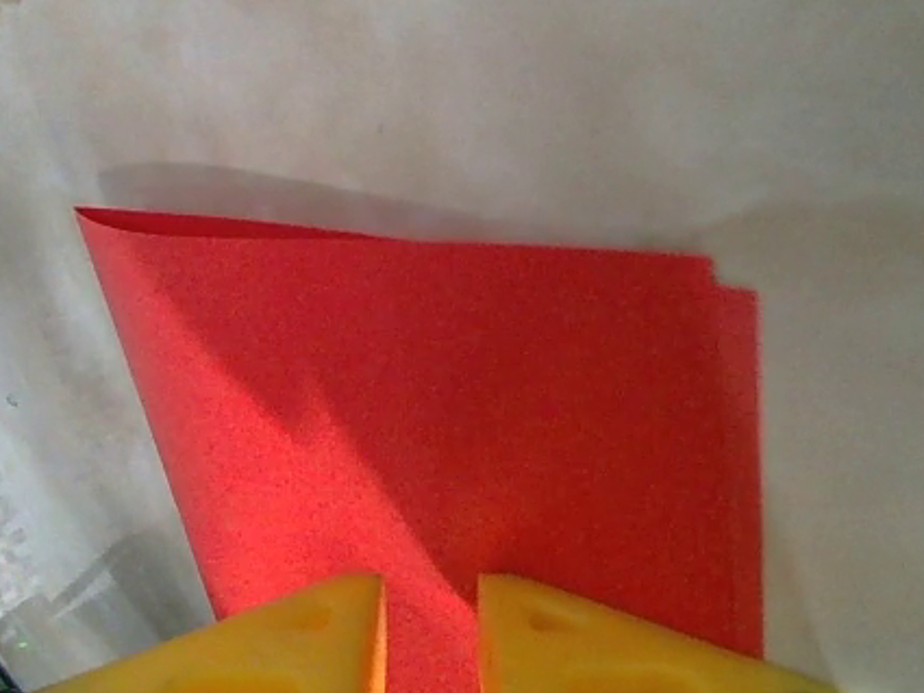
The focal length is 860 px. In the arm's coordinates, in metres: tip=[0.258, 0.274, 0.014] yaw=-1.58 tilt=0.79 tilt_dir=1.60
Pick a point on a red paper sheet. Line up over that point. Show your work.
Red paper sheet: at (420, 413)
Going straight down, the gripper lands at: (451, 606)
Gap right in the picture ≈ -0.004 m
Gap up in the picture ≈ 0.024 m
Picture right, in the arm's axes = (cos(yaw), sin(yaw)) = (cos(-1.58), sin(-1.58)) = (-0.009, -1.000)
Picture up, in the arm's axes = (-sin(yaw), cos(yaw)) = (1.000, -0.009)
Move = gap right × picture right + gap up × picture up = -0.004 × (-0.009, -1.000) + 0.024 × (1.000, -0.009) = (0.024, 0.004) m
Goal = tip + move = (0.258, 0.274) + (0.024, 0.004) = (0.282, 0.278) m
Distance to move = √(0.024² + 0.004²) = 0.024 m
Already lined up (within 0.02 m)? 0.024 ≥ 0.02, so no
